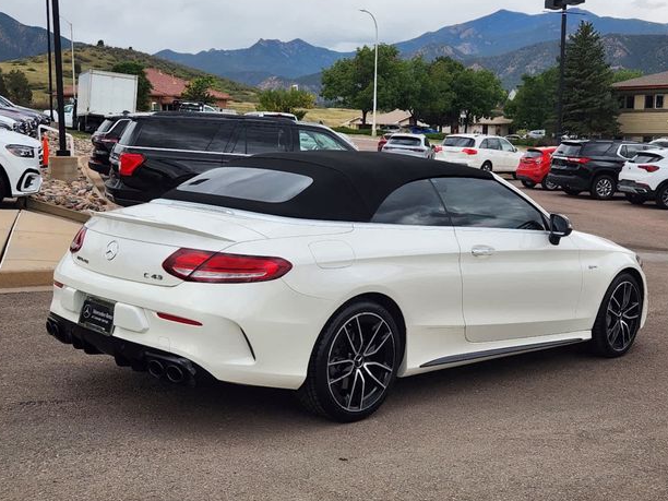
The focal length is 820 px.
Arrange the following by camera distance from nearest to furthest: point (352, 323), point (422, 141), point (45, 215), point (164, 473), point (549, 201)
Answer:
point (164, 473) < point (352, 323) < point (45, 215) < point (549, 201) < point (422, 141)

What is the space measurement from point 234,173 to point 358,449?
2.11 meters

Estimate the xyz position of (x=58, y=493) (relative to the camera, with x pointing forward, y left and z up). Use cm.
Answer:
(367, 123, -108)

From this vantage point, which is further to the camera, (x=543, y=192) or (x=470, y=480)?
(x=543, y=192)

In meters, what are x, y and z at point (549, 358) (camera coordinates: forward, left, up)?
(6.54, -1.71, -0.86)

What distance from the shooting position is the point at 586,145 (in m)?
23.9

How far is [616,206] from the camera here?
851 inches

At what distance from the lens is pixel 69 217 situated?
1262cm

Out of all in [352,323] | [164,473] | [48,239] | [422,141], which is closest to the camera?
[164,473]

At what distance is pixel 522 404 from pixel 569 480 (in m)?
1.24

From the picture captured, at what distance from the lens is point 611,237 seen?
15.2m

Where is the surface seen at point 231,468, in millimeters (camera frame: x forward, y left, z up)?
(4031, 499, -1066)

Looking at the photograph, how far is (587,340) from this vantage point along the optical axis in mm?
6358

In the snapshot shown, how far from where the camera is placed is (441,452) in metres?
4.39

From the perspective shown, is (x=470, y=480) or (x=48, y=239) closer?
(x=470, y=480)

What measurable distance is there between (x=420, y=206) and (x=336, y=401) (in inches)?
55.1

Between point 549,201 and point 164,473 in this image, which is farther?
point 549,201

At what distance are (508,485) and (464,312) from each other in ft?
4.90

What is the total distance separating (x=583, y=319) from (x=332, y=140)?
7138 mm

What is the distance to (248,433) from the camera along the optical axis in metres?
4.54

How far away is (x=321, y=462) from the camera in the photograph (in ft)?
13.7

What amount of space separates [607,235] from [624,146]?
9.49 metres

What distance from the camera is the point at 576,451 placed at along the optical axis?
4.46 m
